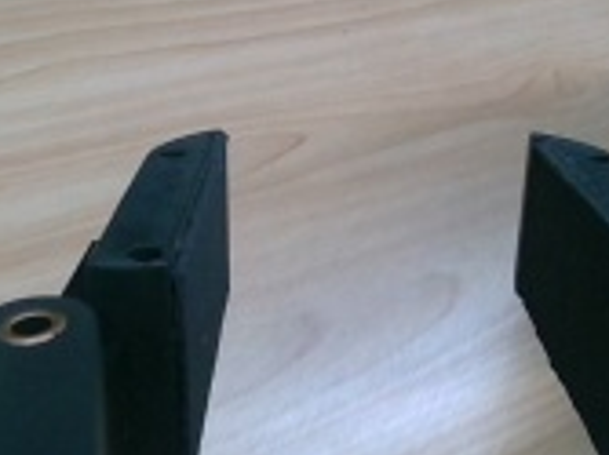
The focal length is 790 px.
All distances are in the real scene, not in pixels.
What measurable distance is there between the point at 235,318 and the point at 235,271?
1.4 centimetres

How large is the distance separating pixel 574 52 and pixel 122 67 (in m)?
0.169

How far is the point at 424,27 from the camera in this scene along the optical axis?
294 millimetres

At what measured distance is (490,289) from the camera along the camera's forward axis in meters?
0.224

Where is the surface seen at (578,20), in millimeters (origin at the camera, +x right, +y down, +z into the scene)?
(110, -84, 312)

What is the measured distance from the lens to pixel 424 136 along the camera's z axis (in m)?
0.258

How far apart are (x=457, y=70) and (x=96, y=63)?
12.6 cm

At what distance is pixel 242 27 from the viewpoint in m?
0.278

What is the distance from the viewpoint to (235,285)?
0.697 feet

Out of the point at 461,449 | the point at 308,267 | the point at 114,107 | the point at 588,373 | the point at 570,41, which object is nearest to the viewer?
the point at 588,373

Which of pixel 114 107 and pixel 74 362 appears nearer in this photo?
pixel 74 362

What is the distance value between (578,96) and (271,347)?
153 millimetres

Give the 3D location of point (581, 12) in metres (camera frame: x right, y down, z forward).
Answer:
(0.113, -0.088, 0.316)

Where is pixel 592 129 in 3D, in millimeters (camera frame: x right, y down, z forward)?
(99, -34, 272)

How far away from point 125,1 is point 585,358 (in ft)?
0.762

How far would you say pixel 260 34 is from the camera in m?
0.278

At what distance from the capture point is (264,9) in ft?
0.941

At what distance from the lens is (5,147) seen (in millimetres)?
229

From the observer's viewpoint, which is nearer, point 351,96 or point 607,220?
point 607,220

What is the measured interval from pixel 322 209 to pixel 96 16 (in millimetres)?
110

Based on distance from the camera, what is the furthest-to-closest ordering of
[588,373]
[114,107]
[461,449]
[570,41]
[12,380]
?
[570,41]
[114,107]
[461,449]
[588,373]
[12,380]

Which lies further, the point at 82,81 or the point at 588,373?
the point at 82,81

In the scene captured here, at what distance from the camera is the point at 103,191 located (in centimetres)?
22.5
